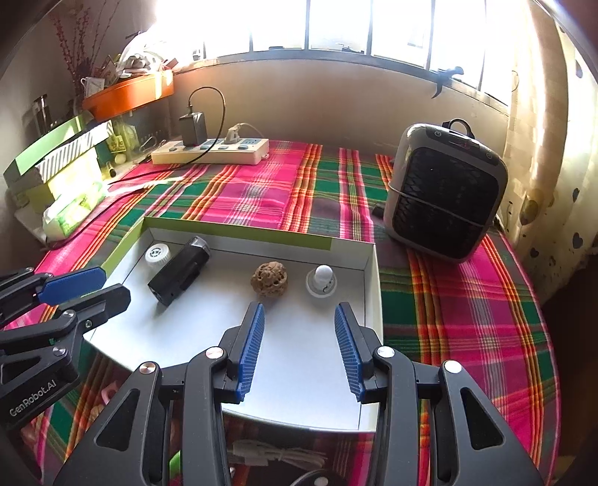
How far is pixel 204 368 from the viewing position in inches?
2.65

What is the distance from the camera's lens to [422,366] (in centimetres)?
7.1

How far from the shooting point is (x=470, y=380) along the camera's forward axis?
54 mm

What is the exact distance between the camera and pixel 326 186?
0.323 m

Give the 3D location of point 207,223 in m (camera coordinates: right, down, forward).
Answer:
(-0.083, -0.025, 0.201)

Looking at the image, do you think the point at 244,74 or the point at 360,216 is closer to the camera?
the point at 360,216

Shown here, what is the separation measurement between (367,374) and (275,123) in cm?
55.9

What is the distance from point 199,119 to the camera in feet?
1.189

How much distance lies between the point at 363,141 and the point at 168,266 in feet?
1.593

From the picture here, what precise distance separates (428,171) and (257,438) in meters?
0.246

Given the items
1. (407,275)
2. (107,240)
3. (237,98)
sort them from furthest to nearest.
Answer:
(237,98) > (107,240) > (407,275)

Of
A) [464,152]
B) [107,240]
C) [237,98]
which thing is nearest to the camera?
[464,152]

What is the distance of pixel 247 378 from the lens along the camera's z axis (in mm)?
75

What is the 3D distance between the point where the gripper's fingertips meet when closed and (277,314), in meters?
0.052

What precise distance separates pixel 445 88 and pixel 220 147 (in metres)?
0.495

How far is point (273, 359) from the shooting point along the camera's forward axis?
150mm

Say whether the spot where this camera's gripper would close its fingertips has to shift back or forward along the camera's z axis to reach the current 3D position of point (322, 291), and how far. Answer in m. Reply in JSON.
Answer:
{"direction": "forward", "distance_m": 0.051}

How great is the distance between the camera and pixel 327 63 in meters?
0.377

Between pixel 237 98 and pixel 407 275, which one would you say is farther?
pixel 237 98

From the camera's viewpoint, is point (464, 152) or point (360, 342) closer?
point (360, 342)

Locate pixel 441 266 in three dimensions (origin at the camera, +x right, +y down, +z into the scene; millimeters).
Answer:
(158, 17, 216)

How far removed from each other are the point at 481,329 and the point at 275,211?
26.5 centimetres

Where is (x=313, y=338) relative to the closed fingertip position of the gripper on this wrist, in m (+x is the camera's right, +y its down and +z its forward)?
(0.011, 0.028, 0.033)

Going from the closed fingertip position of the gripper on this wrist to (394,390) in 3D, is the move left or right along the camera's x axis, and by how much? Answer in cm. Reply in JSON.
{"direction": "right", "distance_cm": 2.9}

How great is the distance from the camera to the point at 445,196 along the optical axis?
6.87 inches

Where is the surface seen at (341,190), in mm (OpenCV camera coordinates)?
(63, -87, 319)

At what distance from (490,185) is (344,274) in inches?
6.36
